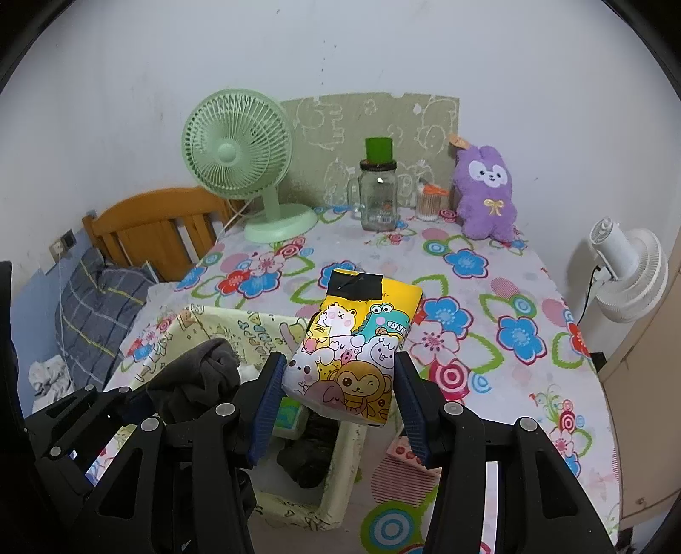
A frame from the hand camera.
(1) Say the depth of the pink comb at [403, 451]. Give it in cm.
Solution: About 20.3 cm from the camera.
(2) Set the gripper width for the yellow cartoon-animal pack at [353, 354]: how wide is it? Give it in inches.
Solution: Looks like 1.7 in.
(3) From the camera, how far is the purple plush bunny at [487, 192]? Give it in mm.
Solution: It's 433 mm away.
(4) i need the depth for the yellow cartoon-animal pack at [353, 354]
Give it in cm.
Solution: I'd say 11.2 cm.
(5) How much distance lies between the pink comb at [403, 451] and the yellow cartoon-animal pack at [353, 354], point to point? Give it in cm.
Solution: Somewhere around 15.8 cm.
